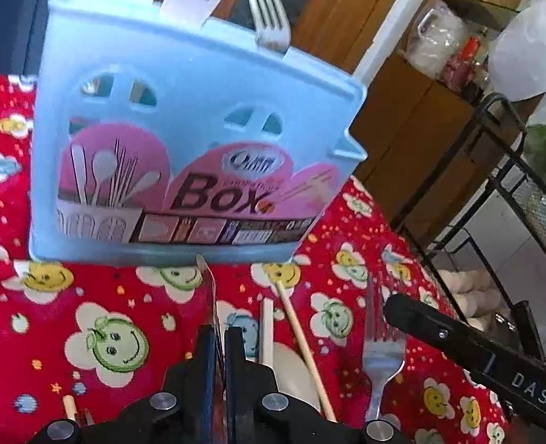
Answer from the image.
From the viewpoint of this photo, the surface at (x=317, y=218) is 231 mm away.
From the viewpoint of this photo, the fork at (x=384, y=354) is 173 mm away.
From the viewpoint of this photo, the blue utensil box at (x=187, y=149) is 139 mm away.
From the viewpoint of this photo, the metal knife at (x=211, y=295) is 182 mm away.
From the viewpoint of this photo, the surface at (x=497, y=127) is 714 mm away.
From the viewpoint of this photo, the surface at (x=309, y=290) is 228 mm away.
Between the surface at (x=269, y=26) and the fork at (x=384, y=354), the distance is 202 mm.
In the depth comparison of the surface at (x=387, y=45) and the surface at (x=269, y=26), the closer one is the surface at (x=269, y=26).
